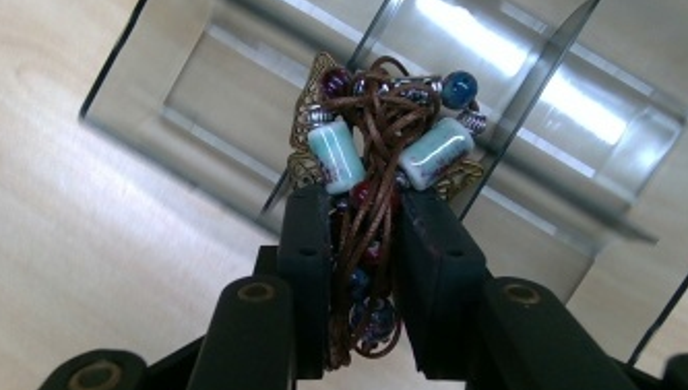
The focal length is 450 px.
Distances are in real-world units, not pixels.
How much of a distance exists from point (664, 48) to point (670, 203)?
0.193 feet

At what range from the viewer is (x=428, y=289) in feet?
0.26

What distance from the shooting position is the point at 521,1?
0.17 m

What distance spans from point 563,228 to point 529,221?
0.01 metres

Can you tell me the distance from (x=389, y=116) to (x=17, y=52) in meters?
0.17

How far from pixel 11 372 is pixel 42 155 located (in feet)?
0.31

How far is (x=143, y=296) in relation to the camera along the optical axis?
182mm

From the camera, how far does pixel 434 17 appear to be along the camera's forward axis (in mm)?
174

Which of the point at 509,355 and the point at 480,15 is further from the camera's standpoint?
the point at 480,15

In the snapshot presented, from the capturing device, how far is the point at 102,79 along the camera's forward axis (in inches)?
6.99

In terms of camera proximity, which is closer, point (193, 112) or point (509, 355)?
point (509, 355)

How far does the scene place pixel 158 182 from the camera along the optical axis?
18.0 centimetres

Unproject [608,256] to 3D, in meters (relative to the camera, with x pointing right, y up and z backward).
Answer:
(0.103, -0.024, -0.179)

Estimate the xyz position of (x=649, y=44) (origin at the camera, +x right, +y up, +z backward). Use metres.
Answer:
(0.115, 0.057, -0.175)

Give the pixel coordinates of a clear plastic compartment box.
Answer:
(548,114)

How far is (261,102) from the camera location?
0.18m

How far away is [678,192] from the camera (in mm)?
178
